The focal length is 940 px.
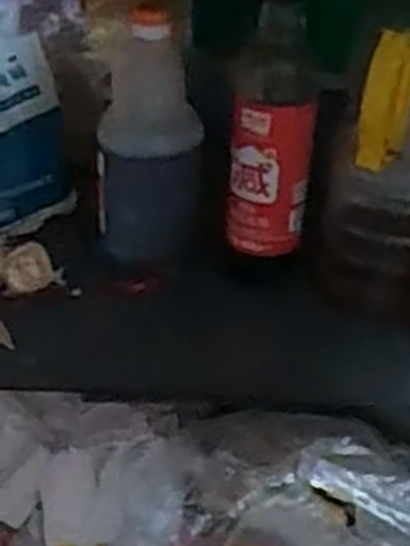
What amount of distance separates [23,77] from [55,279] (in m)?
0.178

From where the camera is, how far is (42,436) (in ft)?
3.184

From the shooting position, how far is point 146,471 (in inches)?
37.02

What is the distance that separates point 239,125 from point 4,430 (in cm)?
42.3

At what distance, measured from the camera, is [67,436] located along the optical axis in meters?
0.978

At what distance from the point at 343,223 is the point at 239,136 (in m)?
0.107

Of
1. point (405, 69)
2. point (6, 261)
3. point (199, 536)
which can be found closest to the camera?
point (405, 69)

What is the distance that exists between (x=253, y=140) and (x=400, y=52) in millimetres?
122

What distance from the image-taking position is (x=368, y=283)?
0.756 m

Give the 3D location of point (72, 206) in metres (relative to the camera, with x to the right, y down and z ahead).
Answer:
(-0.123, -0.061, 0.867)

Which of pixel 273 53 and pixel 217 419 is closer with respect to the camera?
pixel 273 53

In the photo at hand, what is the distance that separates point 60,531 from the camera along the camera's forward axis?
94.1 centimetres

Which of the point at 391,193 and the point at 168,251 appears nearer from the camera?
the point at 391,193

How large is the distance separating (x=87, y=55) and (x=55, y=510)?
0.525 m

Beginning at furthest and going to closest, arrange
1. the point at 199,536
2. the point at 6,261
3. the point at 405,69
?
the point at 199,536, the point at 6,261, the point at 405,69

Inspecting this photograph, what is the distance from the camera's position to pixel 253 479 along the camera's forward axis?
35.56 inches

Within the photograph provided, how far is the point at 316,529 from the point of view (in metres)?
0.885

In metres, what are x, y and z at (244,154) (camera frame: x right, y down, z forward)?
(0.029, -0.090, 0.745)

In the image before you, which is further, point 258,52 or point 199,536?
point 199,536

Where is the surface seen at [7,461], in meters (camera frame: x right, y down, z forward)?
(-0.207, 0.198, 0.963)

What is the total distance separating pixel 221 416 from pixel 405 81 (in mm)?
411

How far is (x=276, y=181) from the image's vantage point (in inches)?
29.48

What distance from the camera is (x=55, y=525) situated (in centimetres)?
94.1
